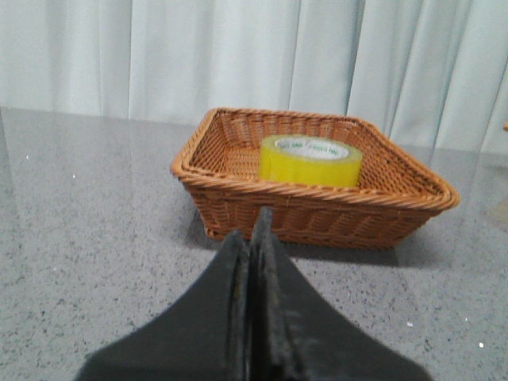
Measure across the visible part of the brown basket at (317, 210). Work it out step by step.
Actual size ≈ 23.9 cm
Edges: (170, 170), (453, 188)
Size in the image = sqrt((453 - 170)^2 + (188 - 170)^2) = 284 px
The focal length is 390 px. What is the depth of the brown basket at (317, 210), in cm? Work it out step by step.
Distance from the camera = focal length * actual size / size in the image = 390 * 23.9 / 284 = 32.8 cm
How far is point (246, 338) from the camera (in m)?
0.089
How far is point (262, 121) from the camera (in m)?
0.610
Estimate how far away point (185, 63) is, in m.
0.747
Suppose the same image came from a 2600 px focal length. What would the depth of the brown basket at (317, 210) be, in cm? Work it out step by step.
Distance from the camera = focal length * actual size / size in the image = 2600 * 23.9 / 284 = 218.8 cm
